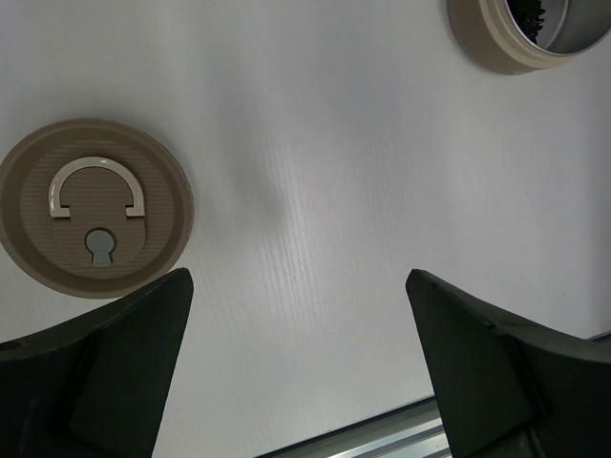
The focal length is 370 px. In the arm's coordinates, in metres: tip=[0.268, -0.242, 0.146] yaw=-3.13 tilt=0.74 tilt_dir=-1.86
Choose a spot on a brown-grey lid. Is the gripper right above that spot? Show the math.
Brown-grey lid: at (88, 185)
Going straight down, the gripper lands at: (256, 229)
Offset right in the image ≈ -0.107 m
Offset up in the image ≈ 0.034 m
Image right, in the arm's axes = (cos(yaw), sin(yaw)) = (cos(-3.13), sin(-3.13)) = (-1.000, -0.012)
Image up, in the arm's axes = (-sin(yaw), cos(yaw)) = (0.012, -1.000)
Move = offset right * image right + offset up * image up = -0.107 * (-1.000, -0.012) + 0.034 * (0.012, -1.000) = (0.107, -0.033) m
Target = tip + move = (0.268, -0.242) + (0.107, -0.033) = (0.375, -0.275) m
Distance to move = sqrt(0.107^2 + (-0.033)^2) = 0.112 m
Lined up (within 0.02 m)? 0.112 >= 0.02, so no
